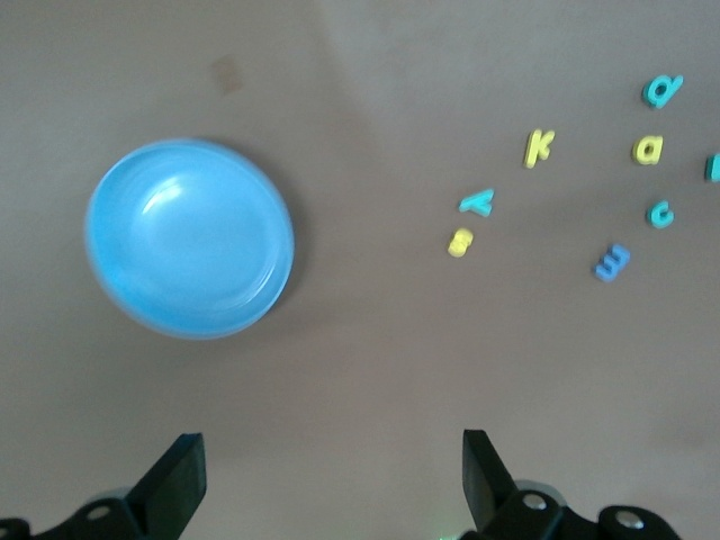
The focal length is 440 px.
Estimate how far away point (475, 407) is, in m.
0.54
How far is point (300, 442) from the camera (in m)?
0.54
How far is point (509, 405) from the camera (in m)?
0.54
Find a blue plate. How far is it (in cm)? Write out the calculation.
Location: (188, 227)
Endpoints: (86, 239), (293, 239)
Size in the image = 293 - 86 = 207 px
True size: about 19.9 cm
Distance = focal length * true size / size in the image = 440 * 19.9 / 207 = 42.3 cm
